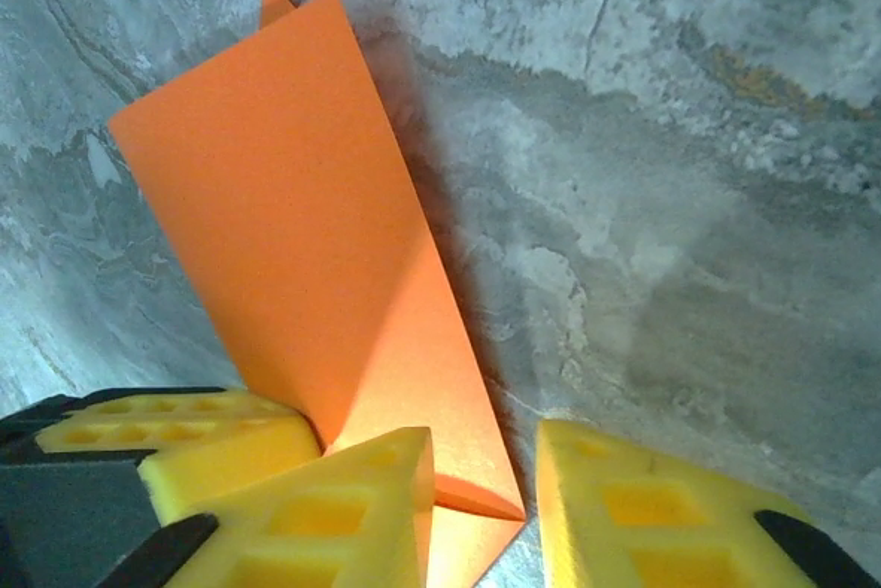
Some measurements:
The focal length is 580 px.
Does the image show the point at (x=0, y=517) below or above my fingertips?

Below.

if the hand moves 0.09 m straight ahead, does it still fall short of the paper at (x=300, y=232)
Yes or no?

No.

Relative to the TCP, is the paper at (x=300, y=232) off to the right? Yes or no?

No.

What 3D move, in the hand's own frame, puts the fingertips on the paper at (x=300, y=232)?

0.038 m to the left; 0.020 m up; 0.040 m forward.

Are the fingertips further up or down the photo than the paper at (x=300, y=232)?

Down.

